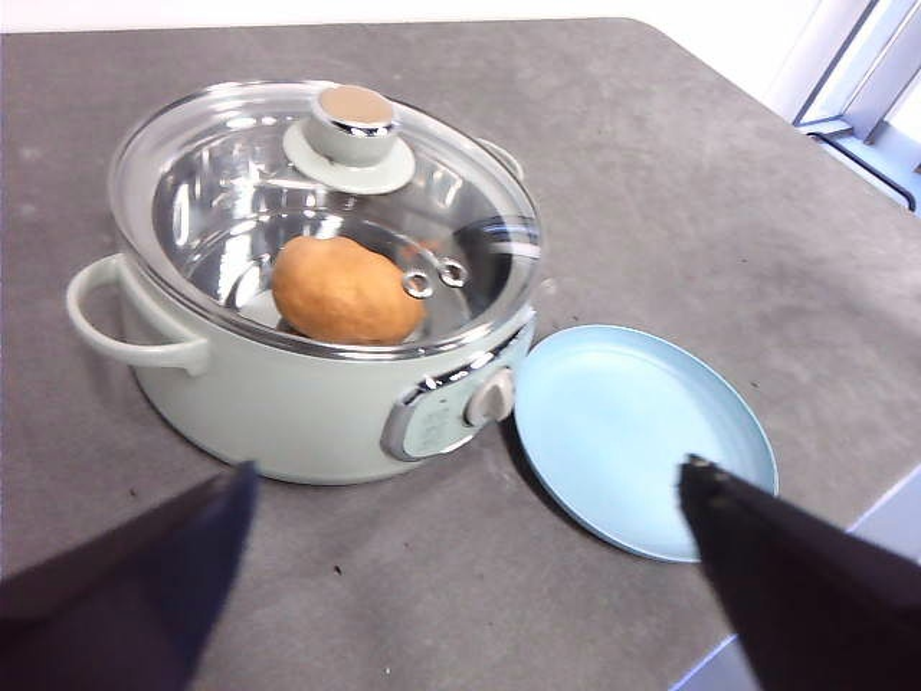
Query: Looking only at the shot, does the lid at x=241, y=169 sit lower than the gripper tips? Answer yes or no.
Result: No
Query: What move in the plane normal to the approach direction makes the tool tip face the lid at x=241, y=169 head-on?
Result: Left by 0.140 m; up by 0.033 m
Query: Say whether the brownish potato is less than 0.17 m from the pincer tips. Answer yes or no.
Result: No
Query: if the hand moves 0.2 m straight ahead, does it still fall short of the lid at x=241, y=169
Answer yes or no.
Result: Yes
